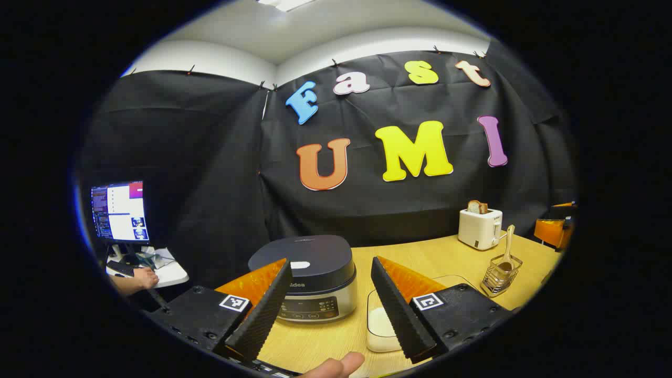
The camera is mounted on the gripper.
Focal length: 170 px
(1) Could you work out the distance between the spot at (286, 151) and the spot at (281, 243)? Answer in inches. Reply in plain English.
Solution: The Euclidean distance from the spot at (286, 151) to the spot at (281, 243) measures 27 inches.
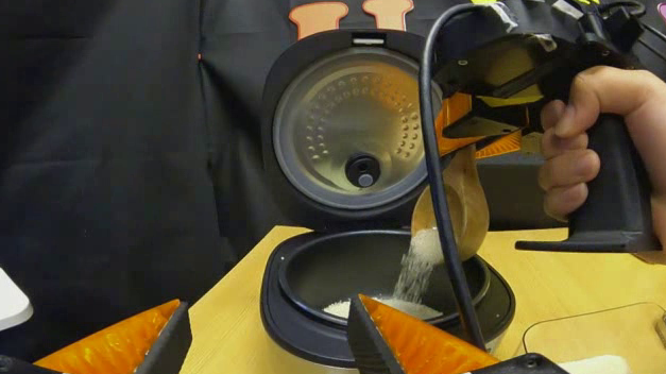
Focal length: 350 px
(2) Could you work out the distance between the spot at (131, 174) and the spot at (273, 303)? Answer in inches. Reply in plain English.
Solution: The Euclidean distance from the spot at (131, 174) to the spot at (273, 303) measures 27 inches.
